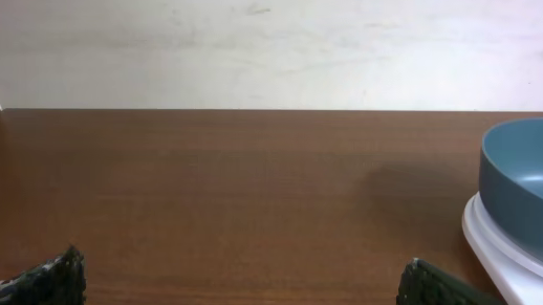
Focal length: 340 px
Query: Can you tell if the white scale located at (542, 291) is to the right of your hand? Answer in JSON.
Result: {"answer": true}
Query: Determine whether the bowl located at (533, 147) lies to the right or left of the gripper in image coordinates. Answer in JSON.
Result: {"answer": "right"}
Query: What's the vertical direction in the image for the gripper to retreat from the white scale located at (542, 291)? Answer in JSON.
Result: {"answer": "up"}
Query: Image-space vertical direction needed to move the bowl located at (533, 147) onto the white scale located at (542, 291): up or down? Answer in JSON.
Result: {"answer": "down"}
